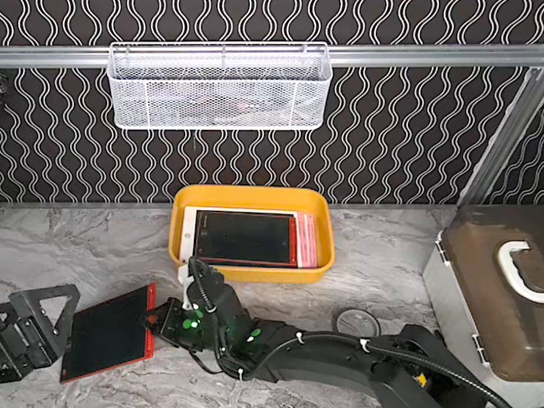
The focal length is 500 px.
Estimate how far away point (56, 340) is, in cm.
43.7
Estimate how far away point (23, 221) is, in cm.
121.1
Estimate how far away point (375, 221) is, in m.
1.20
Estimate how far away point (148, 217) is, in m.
1.20
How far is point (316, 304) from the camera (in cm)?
105.6
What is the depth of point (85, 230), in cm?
117.8
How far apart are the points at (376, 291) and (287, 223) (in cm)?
24.5
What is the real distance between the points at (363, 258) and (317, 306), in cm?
17.4
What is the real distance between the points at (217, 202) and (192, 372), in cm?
43.9
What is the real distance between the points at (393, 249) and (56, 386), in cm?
78.9
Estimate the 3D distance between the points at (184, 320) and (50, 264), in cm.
46.3
